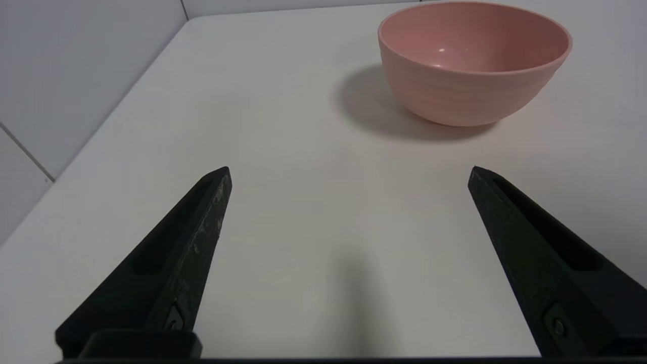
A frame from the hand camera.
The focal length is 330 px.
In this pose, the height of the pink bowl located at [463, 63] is 3.0 inches.
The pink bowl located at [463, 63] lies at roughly 13.1 inches from the camera.
